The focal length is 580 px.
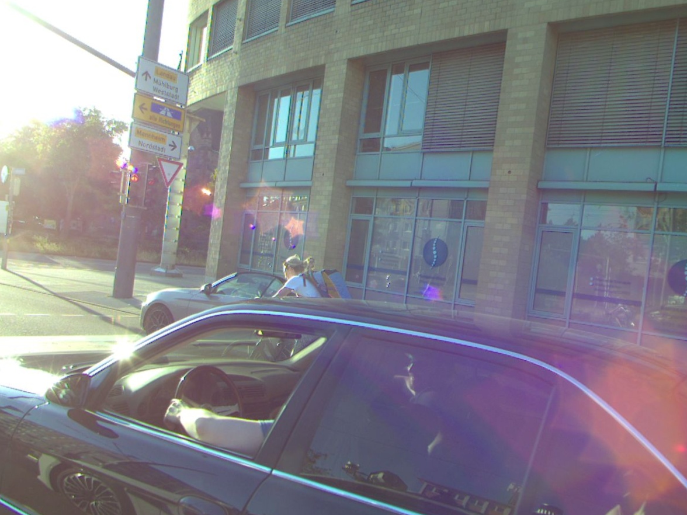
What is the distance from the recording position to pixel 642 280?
11.6 meters

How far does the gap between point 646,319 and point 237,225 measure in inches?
522

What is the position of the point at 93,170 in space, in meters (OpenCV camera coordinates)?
(-22.83, -7.58, 52.32)

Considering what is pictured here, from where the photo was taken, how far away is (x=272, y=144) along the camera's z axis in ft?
62.8

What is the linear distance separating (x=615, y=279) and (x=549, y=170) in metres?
2.66

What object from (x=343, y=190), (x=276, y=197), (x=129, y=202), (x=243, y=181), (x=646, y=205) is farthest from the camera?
(x=129, y=202)

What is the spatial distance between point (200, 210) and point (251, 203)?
45.5 meters

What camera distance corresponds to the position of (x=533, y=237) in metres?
12.7

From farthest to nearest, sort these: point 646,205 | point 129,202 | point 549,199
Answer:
point 129,202, point 549,199, point 646,205

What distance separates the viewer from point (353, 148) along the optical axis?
53.2 feet

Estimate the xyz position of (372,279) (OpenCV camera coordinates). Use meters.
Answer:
(0.78, 0.58, 15.75)

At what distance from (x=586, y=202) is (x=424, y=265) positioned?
4.08 meters

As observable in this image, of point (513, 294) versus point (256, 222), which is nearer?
point (513, 294)

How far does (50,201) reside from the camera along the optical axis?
65.5m

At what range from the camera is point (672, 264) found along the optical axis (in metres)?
11.3

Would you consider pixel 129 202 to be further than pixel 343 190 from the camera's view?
Yes

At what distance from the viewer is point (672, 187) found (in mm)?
11077

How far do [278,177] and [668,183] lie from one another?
37.2ft

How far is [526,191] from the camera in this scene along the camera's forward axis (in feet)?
40.1

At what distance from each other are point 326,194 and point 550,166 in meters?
5.97

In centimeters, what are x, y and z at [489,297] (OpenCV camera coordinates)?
(317, 84, 1257)

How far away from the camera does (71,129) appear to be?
48.6 meters

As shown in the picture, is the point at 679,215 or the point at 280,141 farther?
the point at 280,141
